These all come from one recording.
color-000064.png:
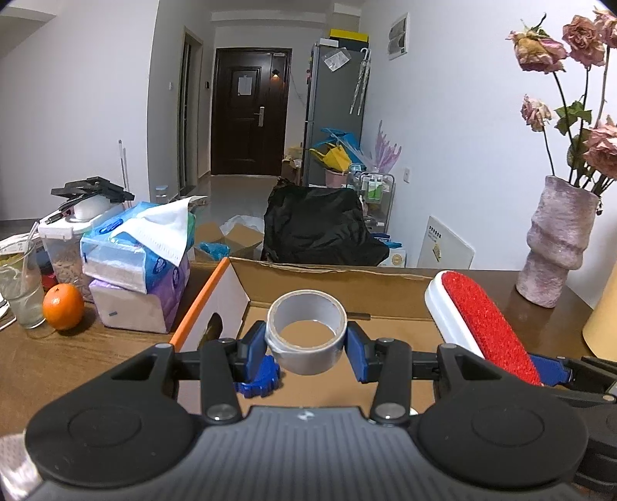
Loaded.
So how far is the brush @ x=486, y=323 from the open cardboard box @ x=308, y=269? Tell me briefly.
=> I get 22.5 centimeters.
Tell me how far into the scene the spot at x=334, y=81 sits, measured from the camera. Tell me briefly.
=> 242.5 centimeters or so.
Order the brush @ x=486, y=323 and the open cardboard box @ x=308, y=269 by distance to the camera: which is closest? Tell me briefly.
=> The brush is closest.
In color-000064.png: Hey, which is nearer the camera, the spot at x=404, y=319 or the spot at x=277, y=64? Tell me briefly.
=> the spot at x=404, y=319
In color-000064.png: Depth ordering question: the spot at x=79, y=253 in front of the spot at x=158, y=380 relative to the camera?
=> no
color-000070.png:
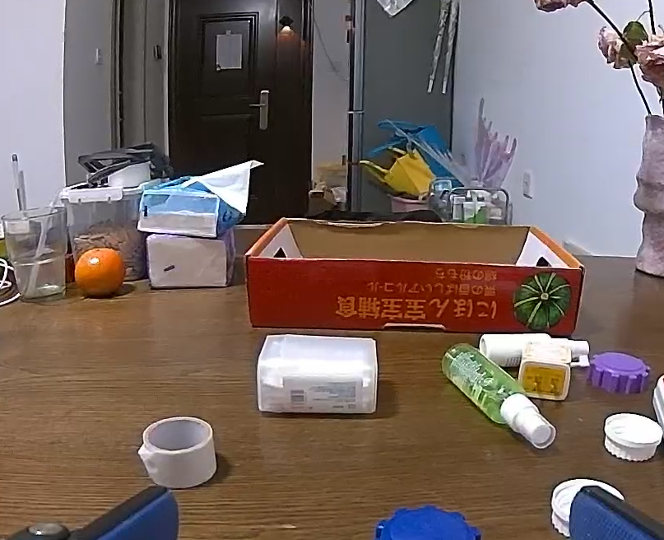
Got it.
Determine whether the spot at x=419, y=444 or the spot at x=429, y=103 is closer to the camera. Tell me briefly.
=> The spot at x=419, y=444 is closer.
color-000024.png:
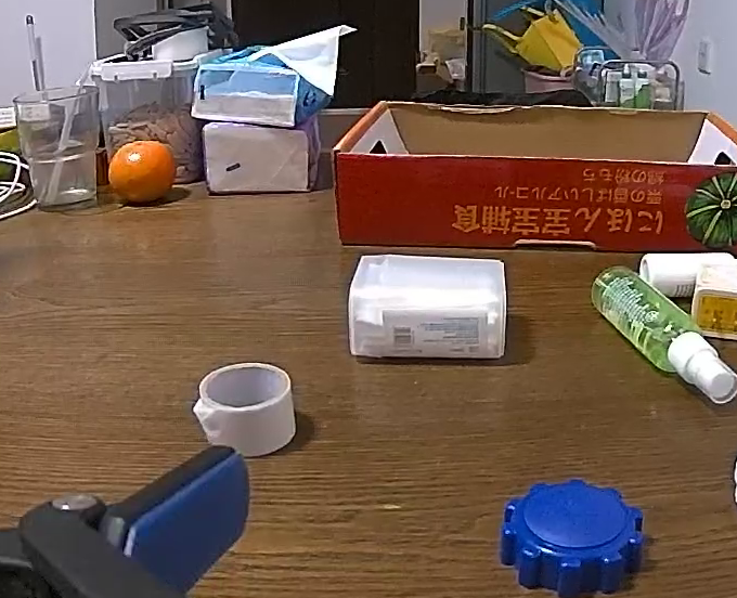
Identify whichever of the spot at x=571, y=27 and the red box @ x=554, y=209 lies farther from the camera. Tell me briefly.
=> Looks like the spot at x=571, y=27.
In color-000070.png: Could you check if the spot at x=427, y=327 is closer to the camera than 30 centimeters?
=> no
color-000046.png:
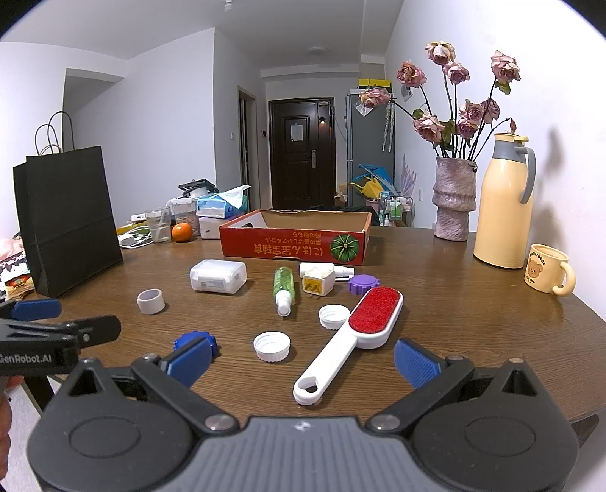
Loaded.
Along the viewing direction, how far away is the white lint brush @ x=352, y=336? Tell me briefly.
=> That's 31.3 centimeters.
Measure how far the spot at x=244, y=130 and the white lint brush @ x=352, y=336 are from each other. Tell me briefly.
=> It comes to 422.1 centimeters.
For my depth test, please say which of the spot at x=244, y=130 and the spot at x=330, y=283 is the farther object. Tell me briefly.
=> The spot at x=244, y=130, it's more distant.
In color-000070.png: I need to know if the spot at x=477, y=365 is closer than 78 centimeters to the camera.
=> yes
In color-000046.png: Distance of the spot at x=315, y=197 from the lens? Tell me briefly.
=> The depth is 496.7 centimeters.
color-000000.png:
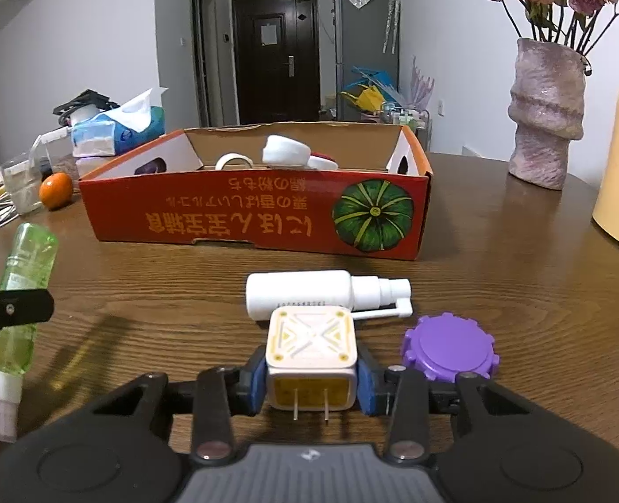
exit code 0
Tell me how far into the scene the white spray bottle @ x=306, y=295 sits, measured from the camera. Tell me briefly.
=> Somewhere near 18.0 centimeters.
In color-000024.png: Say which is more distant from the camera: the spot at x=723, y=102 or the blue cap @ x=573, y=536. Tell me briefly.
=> The spot at x=723, y=102, it's more distant.
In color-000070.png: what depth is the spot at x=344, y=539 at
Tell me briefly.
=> About 29.6 centimeters.
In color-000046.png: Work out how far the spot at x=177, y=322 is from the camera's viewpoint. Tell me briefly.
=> About 38.3 centimeters.
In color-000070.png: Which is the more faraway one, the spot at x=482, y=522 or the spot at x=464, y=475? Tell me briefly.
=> I think the spot at x=464, y=475.
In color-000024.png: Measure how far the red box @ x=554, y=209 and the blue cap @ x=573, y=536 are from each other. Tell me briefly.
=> Approximately 34.0 centimeters.
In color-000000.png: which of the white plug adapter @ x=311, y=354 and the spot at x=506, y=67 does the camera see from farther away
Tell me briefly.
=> That's the spot at x=506, y=67.
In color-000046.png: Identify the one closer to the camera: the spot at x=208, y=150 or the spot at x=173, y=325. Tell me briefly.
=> The spot at x=173, y=325.
